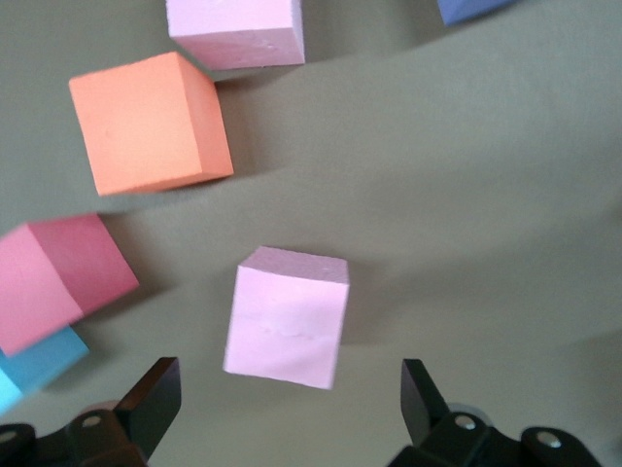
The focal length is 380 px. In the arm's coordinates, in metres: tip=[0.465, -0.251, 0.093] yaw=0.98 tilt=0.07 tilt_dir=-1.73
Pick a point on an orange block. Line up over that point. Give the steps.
Orange block: at (150, 116)
Spot straight below the gripper: (300, 342)
Offset right in the image ≈ -0.076 m
Offset up in the image ≈ 0.122 m
Image right, in the arm's axes = (cos(yaw), sin(yaw)) = (cos(0.98), sin(0.98)) = (0.557, 0.830)
Image up, in the arm's axes = (-sin(yaw), cos(yaw)) = (-0.830, 0.557)
Move = offset right × image right + offset up × image up = -0.076 × (0.557, 0.830) + 0.122 × (-0.830, 0.557) = (-0.144, 0.005) m
Goal = tip + move = (0.465, -0.251) + (-0.144, 0.005) = (0.321, -0.246) m
Length of the move = √((-0.144)² + 0.005²) = 0.144 m
Lined up before moving (within 0.02 m)? 0.144 ≥ 0.02, so no
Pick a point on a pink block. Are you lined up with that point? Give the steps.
Pink block: at (290, 299)
Spot straight below the gripper: (300, 342)
Offset right in the image ≈ -0.005 m
Offset up in the image ≈ 0.024 m
Image right, in the arm's axes = (cos(yaw), sin(yaw)) = (cos(0.98), sin(0.98)) = (0.557, 0.830)
Image up, in the arm's axes = (-sin(yaw), cos(yaw)) = (-0.830, 0.557)
Move = offset right × image right + offset up × image up = -0.005 × (0.557, 0.830) + 0.024 × (-0.830, 0.557) = (-0.023, 0.009) m
Goal = tip + move = (0.465, -0.251) + (-0.023, 0.009) = (0.442, -0.242) m
Length of the move = √((-0.023)² + 0.009²) = 0.025 m
Lined up (within 0.02 m)? 0.025 ≥ 0.02, so no
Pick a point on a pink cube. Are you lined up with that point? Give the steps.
Pink cube: at (63, 267)
Spot straight below the gripper: (300, 342)
Offset right in the image ≈ -0.137 m
Offset up in the image ≈ 0.041 m
Image right, in the arm's axes = (cos(yaw), sin(yaw)) = (cos(0.98), sin(0.98)) = (0.557, 0.830)
Image up, in the arm's axes = (-sin(yaw), cos(yaw)) = (-0.830, 0.557)
Move = offset right × image right + offset up × image up = -0.137 × (0.557, 0.830) + 0.041 × (-0.830, 0.557) = (-0.110, -0.091) m
Goal = tip + move = (0.465, -0.251) + (-0.110, -0.091) = (0.355, -0.342) m
Length of the move = √((-0.110)² + (-0.091)²) = 0.143 m
Lined up (within 0.02 m)? 0.143 ≥ 0.02, so no
